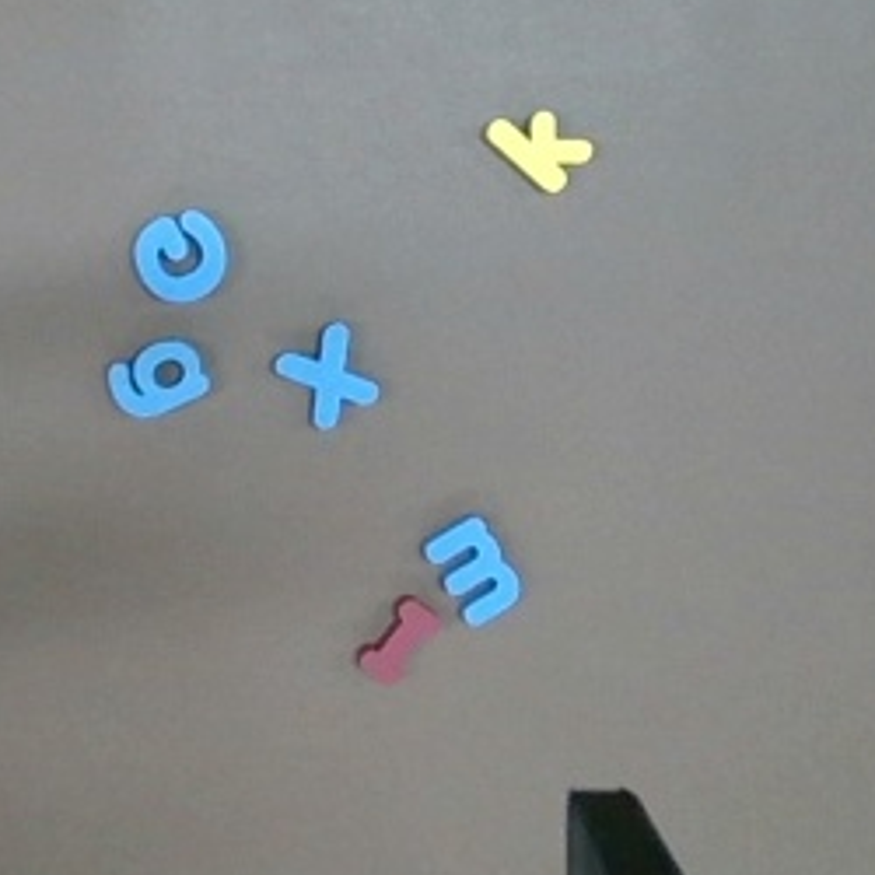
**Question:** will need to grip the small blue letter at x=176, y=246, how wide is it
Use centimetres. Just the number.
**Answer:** 3.2

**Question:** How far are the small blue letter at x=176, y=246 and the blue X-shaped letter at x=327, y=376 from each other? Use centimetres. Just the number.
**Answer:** 7.0

